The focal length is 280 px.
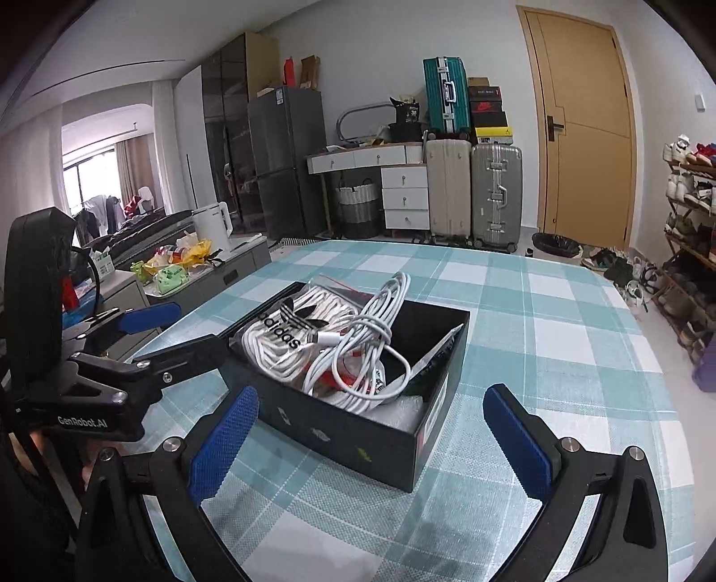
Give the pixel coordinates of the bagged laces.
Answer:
(286, 331)

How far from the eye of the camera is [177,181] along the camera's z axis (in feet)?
8.402

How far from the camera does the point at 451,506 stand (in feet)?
0.449

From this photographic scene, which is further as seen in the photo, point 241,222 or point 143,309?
point 241,222

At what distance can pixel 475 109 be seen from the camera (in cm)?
139.3

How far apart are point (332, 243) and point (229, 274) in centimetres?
57.0

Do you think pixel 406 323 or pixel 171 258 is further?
pixel 171 258

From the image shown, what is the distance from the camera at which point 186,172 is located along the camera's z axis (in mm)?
2530

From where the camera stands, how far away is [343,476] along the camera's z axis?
16.5 cm

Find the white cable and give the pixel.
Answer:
(371, 331)

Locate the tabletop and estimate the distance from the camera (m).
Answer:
(560, 323), 0.286 m

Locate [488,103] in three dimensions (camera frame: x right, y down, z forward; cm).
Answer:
(79.1, -139.9, 133.7)

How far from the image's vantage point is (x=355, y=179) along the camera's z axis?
7.525 feet

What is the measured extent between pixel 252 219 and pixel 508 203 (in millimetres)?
2439

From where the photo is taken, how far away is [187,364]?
0.109 m

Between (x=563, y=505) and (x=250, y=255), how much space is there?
1.189m

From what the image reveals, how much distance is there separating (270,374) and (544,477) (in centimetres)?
16.3

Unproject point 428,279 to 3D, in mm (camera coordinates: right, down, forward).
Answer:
(88, -49, 421)

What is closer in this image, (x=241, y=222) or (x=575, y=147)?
(x=575, y=147)

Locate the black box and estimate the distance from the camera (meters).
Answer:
(358,429), 0.131 meters

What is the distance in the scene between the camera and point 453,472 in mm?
159
